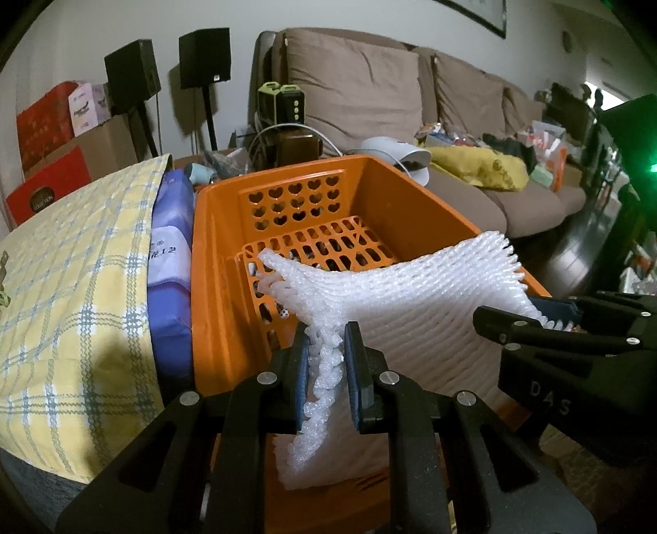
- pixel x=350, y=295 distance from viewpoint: 150 mm
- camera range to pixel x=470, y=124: 882 mm
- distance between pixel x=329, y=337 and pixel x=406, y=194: 216 mm
